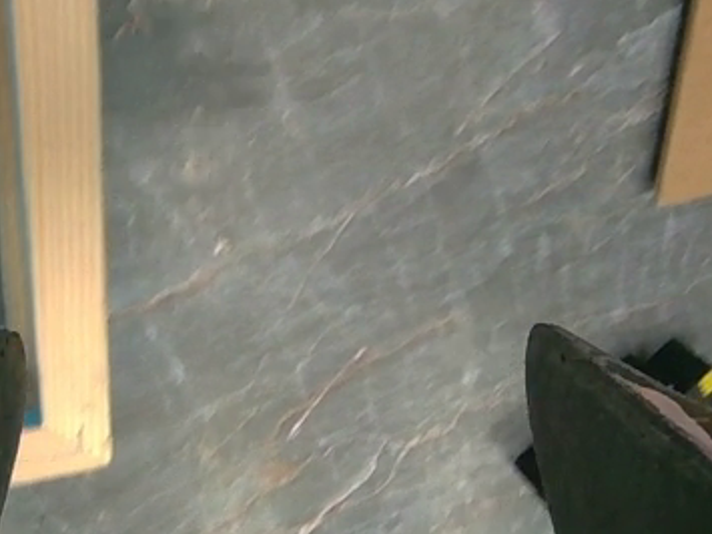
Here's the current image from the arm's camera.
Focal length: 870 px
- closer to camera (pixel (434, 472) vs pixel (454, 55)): pixel (454, 55)
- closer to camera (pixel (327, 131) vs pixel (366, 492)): pixel (327, 131)
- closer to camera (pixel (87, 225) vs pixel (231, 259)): pixel (87, 225)
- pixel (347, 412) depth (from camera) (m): 0.250
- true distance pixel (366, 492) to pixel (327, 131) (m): 0.120
